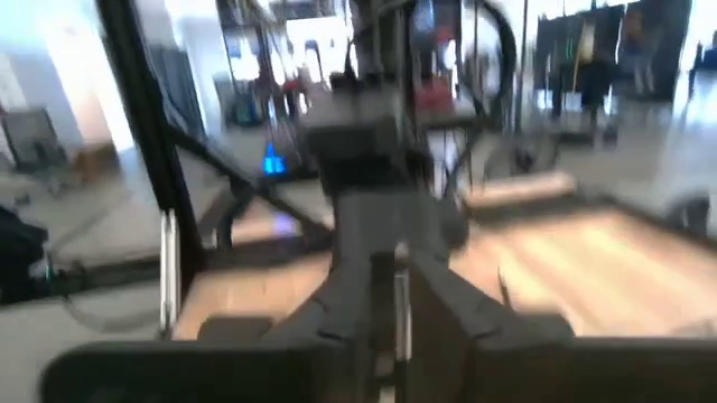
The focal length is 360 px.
> What depth does the camera see point (x=673, y=171) at? Tell me briefly.
Depth: 9.8 feet.
> What depth does the camera see point (x=346, y=101) at? Tell me briefly.
Depth: 0.7 feet.
> What depth does the camera see point (x=185, y=166) at? Tell me briefly.
Depth: 1.7 feet.
> What depth does the camera see point (x=538, y=19) at? Tell me briefly.
Depth: 13.1 feet.
> What depth does the camera see point (x=697, y=100) at? Tell me briefly.
Depth: 12.8 feet.
